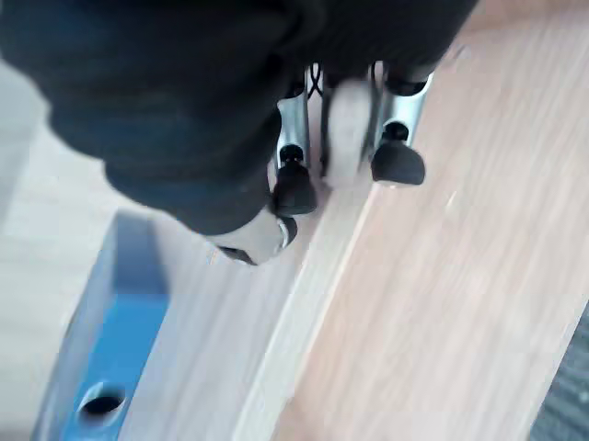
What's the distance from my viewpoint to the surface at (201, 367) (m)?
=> 0.210 m
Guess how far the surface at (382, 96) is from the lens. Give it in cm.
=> 10.9 cm
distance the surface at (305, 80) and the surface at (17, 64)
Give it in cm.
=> 8.6 cm
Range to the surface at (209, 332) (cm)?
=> 21.1 cm
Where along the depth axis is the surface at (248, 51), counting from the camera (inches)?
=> 2.1 in
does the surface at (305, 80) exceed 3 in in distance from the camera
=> Yep
